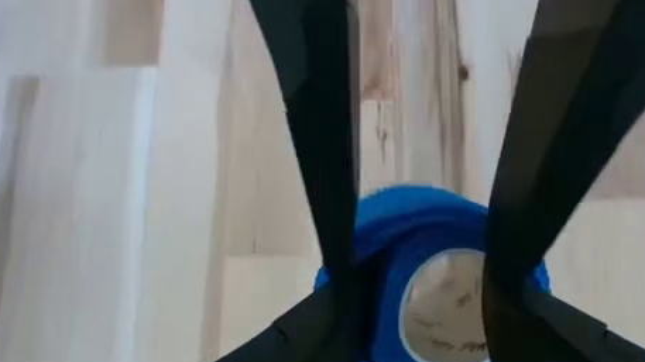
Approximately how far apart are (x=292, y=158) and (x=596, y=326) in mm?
191

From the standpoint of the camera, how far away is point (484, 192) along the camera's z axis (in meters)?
0.225

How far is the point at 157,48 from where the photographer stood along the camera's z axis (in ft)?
0.904

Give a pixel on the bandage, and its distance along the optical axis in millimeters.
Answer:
(428,306), 103 millimeters

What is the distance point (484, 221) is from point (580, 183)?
0.031 metres

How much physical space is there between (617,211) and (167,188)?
0.760ft

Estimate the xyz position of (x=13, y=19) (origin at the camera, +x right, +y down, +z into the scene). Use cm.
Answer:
(-18.2, -9.5, 29.5)

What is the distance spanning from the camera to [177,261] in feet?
0.785

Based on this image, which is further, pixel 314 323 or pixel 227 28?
pixel 227 28

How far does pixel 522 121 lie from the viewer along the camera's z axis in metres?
0.089

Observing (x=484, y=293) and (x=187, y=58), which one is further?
(x=187, y=58)

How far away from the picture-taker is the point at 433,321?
0.103m

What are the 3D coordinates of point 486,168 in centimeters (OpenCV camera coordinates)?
(8.4, -0.7, 22.8)

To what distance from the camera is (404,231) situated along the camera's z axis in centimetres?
10.2

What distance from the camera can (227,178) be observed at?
0.248 m

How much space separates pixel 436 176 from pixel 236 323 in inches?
4.91

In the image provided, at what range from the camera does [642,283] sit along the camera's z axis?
20.1 centimetres

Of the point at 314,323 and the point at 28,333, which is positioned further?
the point at 28,333
